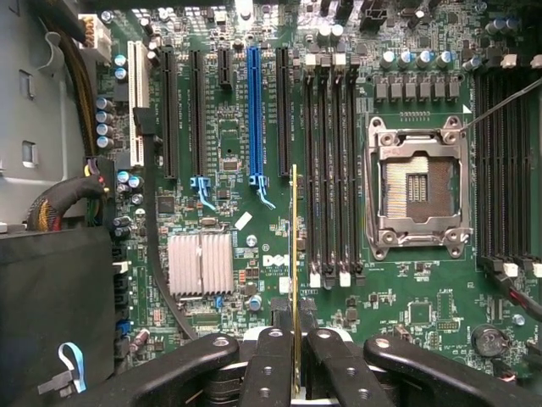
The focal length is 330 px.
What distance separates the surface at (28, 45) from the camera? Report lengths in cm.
18.6 centimeters
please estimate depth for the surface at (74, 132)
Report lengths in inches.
9.0 inches
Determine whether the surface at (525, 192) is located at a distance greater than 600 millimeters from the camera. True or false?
false
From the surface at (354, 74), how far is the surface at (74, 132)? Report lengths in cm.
19.9 centimeters
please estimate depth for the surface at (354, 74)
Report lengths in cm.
23.2 centimeters
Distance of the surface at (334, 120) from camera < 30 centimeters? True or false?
true
